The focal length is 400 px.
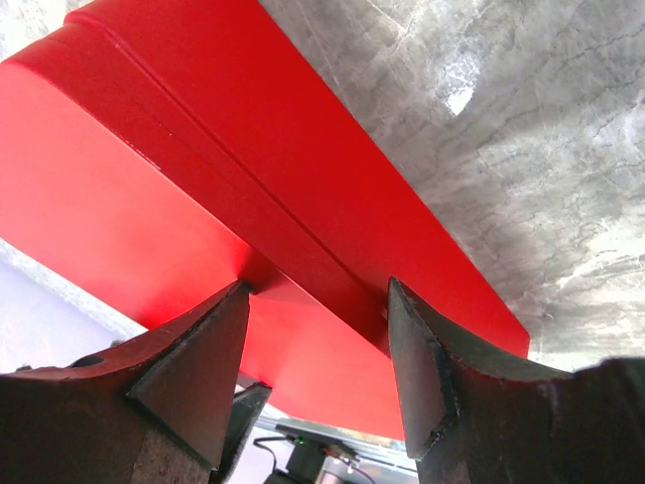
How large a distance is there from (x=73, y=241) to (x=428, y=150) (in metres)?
0.165

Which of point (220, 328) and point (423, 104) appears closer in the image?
point (220, 328)

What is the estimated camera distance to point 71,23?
0.337 ft

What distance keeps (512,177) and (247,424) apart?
24.5cm

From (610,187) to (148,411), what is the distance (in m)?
0.153

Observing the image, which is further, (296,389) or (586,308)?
(296,389)

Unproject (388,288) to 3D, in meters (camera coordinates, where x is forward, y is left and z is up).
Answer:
(0.152, -0.022, -0.019)

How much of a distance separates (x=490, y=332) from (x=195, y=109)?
165mm

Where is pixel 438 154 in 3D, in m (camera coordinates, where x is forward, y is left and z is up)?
(0.154, -0.042, 0.033)

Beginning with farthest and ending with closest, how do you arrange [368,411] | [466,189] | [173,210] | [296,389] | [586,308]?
[296,389] → [368,411] → [586,308] → [466,189] → [173,210]

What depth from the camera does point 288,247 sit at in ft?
0.424

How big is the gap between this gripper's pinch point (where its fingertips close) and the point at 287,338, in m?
0.039

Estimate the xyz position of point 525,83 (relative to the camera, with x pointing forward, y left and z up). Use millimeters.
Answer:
(122, -60, 48)

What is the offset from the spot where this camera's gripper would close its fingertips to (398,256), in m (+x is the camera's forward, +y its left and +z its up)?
(0.012, -0.033, 0.012)

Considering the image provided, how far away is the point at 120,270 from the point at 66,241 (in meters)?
0.028

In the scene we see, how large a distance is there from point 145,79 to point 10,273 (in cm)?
85.3

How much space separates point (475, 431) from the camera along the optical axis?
5.5 cm

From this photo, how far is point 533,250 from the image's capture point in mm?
172

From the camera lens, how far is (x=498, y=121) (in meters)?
0.135

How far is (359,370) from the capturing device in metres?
0.173

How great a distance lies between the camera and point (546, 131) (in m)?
0.130

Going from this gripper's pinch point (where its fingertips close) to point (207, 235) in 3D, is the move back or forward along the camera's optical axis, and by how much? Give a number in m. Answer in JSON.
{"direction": "back", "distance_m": 0.024}

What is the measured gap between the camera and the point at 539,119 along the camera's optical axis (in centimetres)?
12.8

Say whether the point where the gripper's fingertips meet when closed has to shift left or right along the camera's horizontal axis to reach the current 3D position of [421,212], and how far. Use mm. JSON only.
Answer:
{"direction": "right", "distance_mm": 46}

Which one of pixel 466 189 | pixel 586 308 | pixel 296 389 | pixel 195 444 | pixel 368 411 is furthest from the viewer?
pixel 296 389

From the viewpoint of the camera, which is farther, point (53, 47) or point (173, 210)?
point (173, 210)

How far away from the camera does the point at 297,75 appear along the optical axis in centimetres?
14.3
